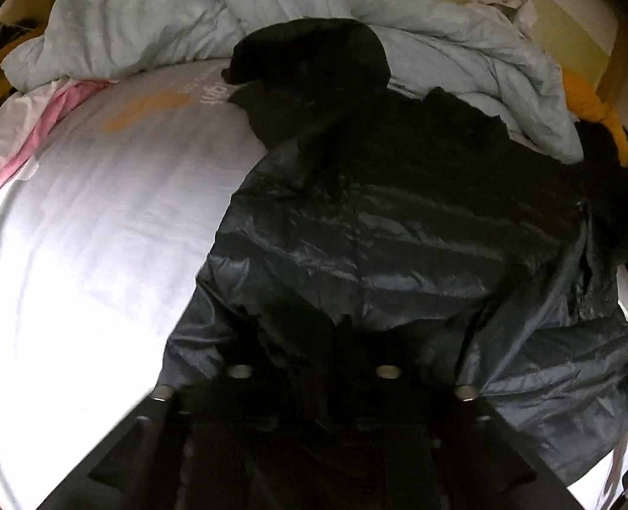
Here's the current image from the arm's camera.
Is pixel (x=455, y=141) less than 190 millimetres from the camera?
Answer: no
Tell me the distance from the camera to pixel (x=455, y=55).
Answer: about 348 millimetres
nearer the camera? pixel (x=419, y=338) or pixel (x=196, y=73)
Answer: pixel (x=419, y=338)
Who's farther from the camera here, pixel (x=123, y=241) or pixel (x=139, y=395)?
Answer: pixel (x=123, y=241)
What's the depth to pixel (x=451, y=366)?
Answer: about 126 millimetres
Estimate the true distance between pixel (x=139, y=395) and pixel (x=419, y=338).
Answer: about 163 millimetres
How much is the distance from pixel (x=455, y=55) to pixel (x=196, y=73)?
Answer: about 491 millimetres
